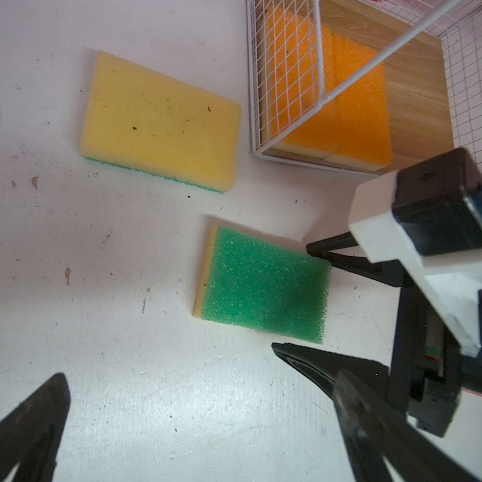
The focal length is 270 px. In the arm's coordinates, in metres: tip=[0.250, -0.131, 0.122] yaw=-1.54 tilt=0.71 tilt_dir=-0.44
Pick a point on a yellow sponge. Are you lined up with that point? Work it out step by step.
Yellow sponge: pixel (162, 127)
Going straight down, the gripper lands at: (141, 334)
Offset right in the image ≈ 0.006 m
Offset up in the image ≈ 0.142 m
Image right, in the arm's axes = (cos(yaw), sin(yaw)) = (cos(-1.54), sin(-1.54)) = (0.031, -1.000)
Image up, in the arm's axes = (-sin(yaw), cos(yaw)) = (1.000, 0.031)
Move = offset right × image right + offset up × image up = 0.006 × (0.031, -1.000) + 0.142 × (1.000, 0.031) = (0.142, -0.002) m
New position = tip + move = (0.250, -0.131) + (0.142, -0.002) = (0.392, -0.133) m
Distance to move = √(0.142² + (-0.002)²) = 0.142 m
Lined up (within 0.02 m)? 0.142 ≥ 0.02, so no
